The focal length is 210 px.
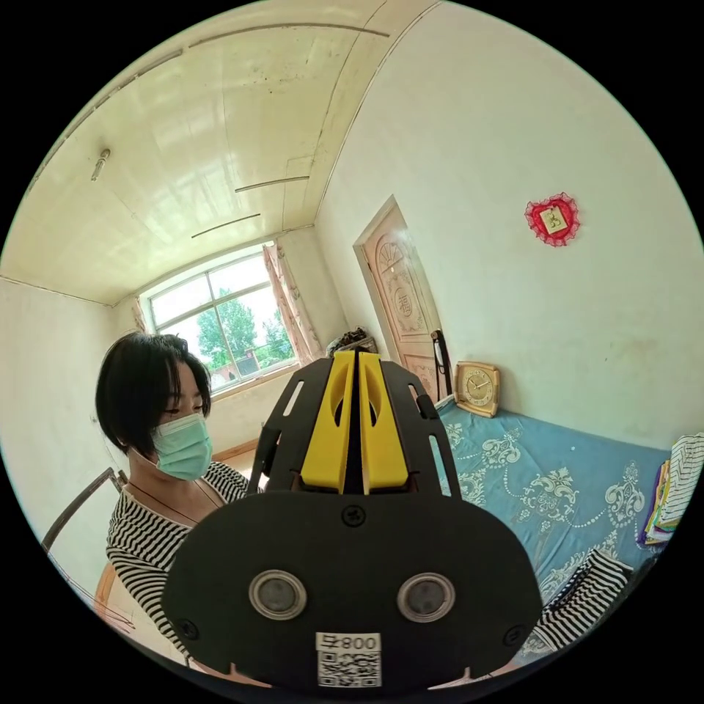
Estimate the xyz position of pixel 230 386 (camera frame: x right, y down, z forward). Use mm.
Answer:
(-2182, 467, 3243)

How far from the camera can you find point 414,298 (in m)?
1.933

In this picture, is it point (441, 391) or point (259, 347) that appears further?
point (259, 347)

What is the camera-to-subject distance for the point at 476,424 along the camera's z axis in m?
1.258

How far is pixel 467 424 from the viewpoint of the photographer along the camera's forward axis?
4.282 ft

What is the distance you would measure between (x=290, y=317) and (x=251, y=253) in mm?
1465

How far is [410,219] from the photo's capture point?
1.446 m

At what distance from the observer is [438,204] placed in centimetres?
113.4

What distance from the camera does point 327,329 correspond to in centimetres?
351.6

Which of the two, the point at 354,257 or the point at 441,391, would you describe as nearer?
the point at 441,391

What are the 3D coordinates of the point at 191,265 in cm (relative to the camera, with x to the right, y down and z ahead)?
(-277.5, -160.1, 265.1)

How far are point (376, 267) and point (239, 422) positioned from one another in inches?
130.76

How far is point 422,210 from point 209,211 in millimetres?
2539

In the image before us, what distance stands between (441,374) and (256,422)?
3125mm

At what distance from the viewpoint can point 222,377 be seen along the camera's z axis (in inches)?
125.47

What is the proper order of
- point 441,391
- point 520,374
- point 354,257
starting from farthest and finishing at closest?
point 354,257, point 441,391, point 520,374

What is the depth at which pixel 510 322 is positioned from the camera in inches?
40.90

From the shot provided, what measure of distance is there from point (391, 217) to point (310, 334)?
7.211 feet

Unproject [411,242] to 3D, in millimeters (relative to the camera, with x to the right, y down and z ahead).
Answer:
(518, -1059, 1647)

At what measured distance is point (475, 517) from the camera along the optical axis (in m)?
0.042

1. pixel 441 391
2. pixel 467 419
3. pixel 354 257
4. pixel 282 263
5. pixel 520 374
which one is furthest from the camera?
pixel 282 263

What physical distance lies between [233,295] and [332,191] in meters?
2.344

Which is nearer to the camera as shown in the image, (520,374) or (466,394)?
(520,374)
